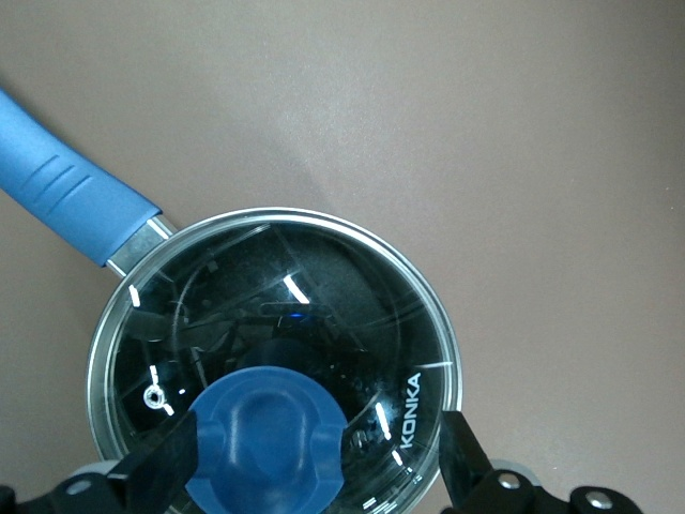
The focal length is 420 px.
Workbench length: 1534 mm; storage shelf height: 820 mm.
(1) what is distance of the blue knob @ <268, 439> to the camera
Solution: 14.9 centimeters
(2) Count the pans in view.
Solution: One pan.
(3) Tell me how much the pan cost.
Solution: Can't tell from the photo.
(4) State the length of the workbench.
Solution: The workbench is 1534 mm long.
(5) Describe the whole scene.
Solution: A pan with a blue handle and a clear glass lid sits on a plain beige-grey surface. The lid has a blue knob and white lettering, and bright reflections show in the glass. Black gripper fingers reach in from the bottom edge.
